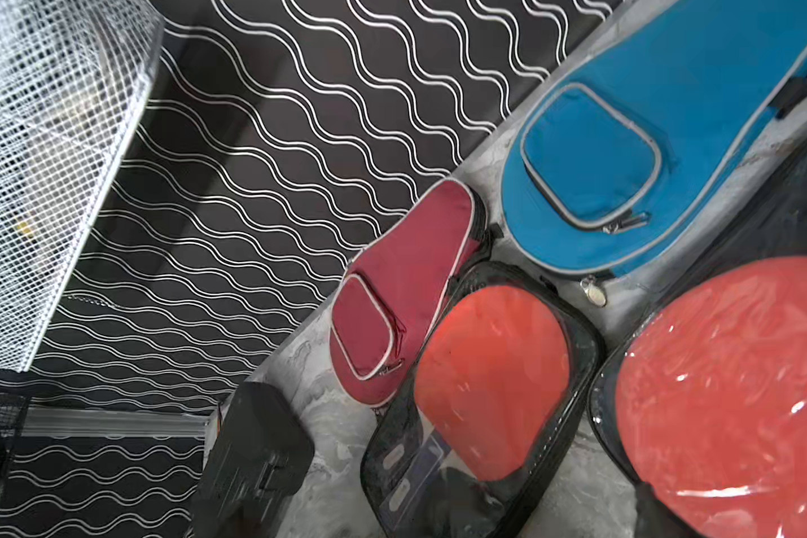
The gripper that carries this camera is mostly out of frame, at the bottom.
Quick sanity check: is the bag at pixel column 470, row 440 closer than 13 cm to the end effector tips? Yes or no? no
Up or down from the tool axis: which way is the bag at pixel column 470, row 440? down
